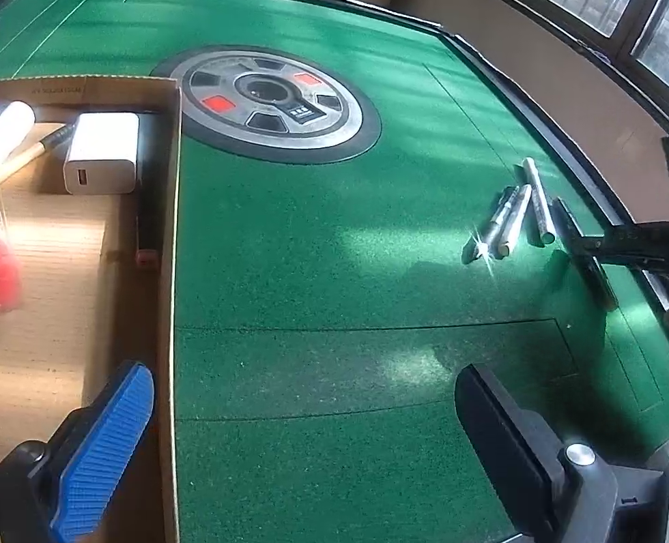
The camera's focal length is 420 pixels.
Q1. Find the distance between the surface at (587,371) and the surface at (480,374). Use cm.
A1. 24.0 centimetres

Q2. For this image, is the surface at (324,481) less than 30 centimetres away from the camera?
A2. yes

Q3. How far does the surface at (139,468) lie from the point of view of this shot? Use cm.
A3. 14.7 centimetres

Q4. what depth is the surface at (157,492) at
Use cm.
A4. 14.3 centimetres

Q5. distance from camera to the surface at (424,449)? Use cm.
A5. 20.0 centimetres

